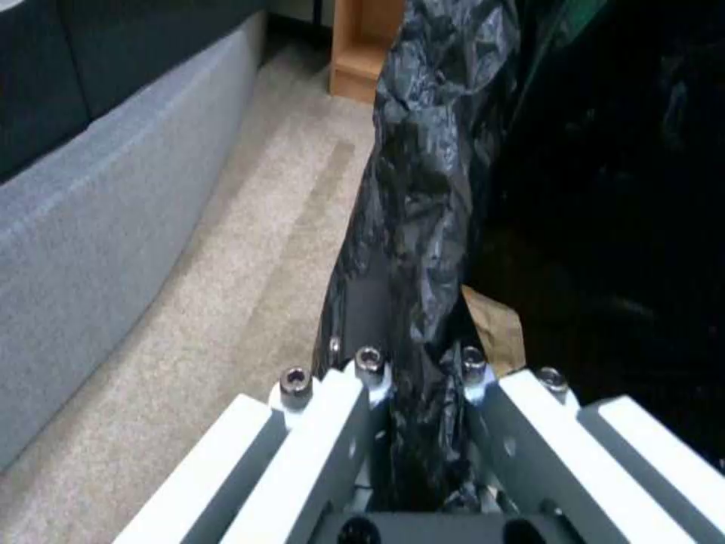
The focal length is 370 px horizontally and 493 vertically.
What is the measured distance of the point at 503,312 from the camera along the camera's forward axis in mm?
240

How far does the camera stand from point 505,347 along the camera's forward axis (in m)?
0.24

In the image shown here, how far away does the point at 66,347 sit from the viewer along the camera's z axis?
14.31 inches

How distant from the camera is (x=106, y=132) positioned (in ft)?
1.26

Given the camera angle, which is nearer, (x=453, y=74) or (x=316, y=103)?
(x=453, y=74)

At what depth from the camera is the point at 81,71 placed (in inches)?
13.99

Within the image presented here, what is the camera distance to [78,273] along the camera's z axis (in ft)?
1.17

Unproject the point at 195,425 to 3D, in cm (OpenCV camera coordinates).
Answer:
(-18.3, 12.8, 40.5)

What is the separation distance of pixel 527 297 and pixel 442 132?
6.42 inches

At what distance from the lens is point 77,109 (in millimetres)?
359

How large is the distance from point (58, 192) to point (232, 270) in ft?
0.83

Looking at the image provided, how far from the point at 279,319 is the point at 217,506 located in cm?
46.3

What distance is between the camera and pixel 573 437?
71 mm

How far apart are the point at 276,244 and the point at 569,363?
0.47 metres

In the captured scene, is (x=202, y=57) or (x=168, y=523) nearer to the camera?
(x=168, y=523)

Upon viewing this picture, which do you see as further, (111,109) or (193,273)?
(193,273)

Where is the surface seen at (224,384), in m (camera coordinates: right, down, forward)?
(-0.165, 0.103, 0.442)

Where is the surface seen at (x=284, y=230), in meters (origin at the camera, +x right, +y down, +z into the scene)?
(-0.133, -0.052, 0.638)

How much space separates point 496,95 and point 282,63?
111.5 centimetres

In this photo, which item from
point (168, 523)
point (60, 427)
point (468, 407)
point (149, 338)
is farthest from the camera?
point (149, 338)

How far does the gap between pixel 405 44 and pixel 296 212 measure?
0.57 m

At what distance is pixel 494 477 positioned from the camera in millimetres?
92

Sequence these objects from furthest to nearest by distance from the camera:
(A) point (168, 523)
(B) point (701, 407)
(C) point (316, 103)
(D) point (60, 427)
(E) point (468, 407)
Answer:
(C) point (316, 103) → (D) point (60, 427) → (B) point (701, 407) → (E) point (468, 407) → (A) point (168, 523)
